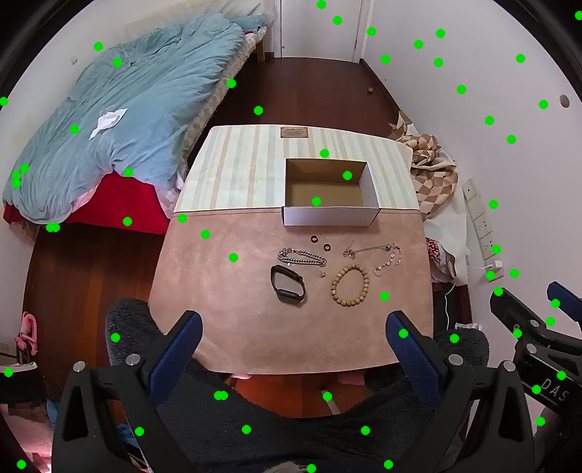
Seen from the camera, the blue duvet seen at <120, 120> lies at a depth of 14.8 inches.
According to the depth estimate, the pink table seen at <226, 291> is 15.3 inches from the camera.
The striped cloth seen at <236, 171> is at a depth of 19.6 inches.
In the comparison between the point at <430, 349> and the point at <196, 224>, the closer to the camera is the point at <430, 349>.
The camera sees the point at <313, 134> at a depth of 22.0 inches.
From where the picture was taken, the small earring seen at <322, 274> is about 15.7 inches away.
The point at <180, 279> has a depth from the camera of 15.5 inches.
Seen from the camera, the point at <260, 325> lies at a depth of 14.4 inches.
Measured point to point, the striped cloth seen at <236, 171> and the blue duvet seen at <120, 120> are 14.4 inches apart.
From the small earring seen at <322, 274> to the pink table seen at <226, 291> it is 7.0 inches.
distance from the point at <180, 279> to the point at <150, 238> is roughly 27.3 inches
